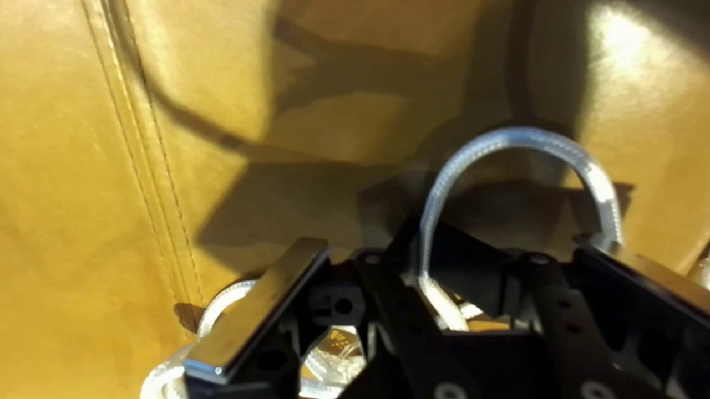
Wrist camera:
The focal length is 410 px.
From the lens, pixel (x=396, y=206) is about 15.6 cm away.
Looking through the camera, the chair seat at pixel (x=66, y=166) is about 14.3 cm away.
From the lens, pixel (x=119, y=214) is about 15.3 cm away.
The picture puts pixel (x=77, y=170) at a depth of 14.4 cm.
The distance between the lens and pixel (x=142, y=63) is 12.6 cm.
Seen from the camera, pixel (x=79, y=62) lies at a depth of 12.6 cm.
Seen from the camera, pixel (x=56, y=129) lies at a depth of 13.6 cm.
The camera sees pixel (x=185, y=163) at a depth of 14.4 cm.
